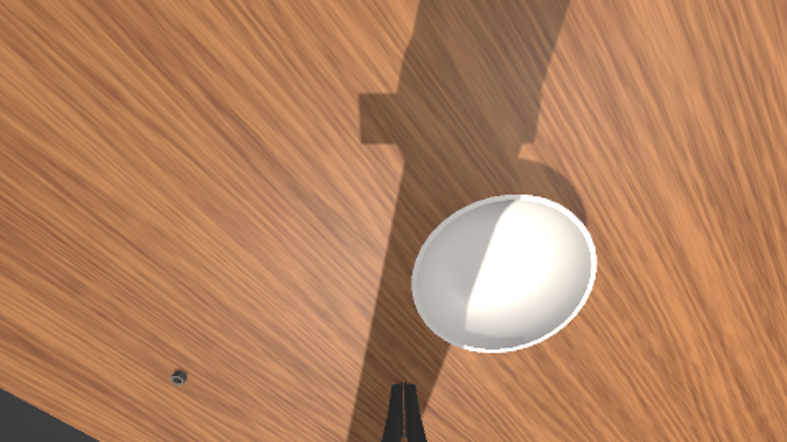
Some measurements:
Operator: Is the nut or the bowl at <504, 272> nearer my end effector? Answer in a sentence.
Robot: Considering the nut and the bowl, the one nearest the gripper tips turns out to be the bowl.
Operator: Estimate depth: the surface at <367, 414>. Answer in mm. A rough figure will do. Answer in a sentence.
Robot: From where the picture was taken, the surface at <367, 414> is about 279 millimeters away.
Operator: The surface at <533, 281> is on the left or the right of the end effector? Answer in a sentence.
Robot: In this image, the surface at <533, 281> sits on the gripper's right.
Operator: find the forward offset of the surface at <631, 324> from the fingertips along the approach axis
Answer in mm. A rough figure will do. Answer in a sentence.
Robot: Moving straight along its axis, the tool tip reaches the level of the surface at <631, 324> after 91 millimeters.
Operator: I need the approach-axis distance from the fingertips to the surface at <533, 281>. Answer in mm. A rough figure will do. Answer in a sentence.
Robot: The along-axis distance from the fingertips to the surface at <533, 281> works out to 88 millimeters.
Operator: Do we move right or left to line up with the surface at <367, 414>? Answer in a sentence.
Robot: With the gripper as reference, the surface at <367, 414> sits to the left.
